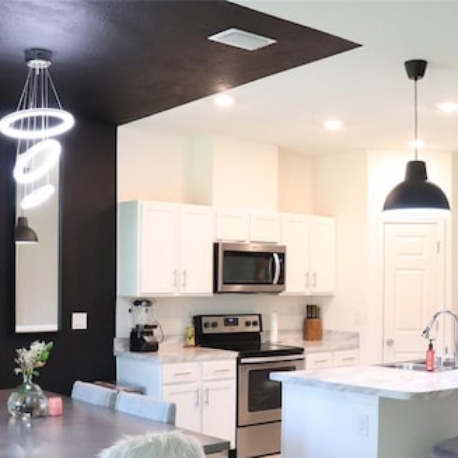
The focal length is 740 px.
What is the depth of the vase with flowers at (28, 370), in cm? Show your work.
Edge pixels: (33, 341), (27, 419)
Actual size ≈ 37.9 cm
Size in pixels = √((33 - 27)² + (419 - 341)²) = 78 px
Depth = focal length · actual size / size in pixels = 740 · 37.9 / 78 = 359.6 cm
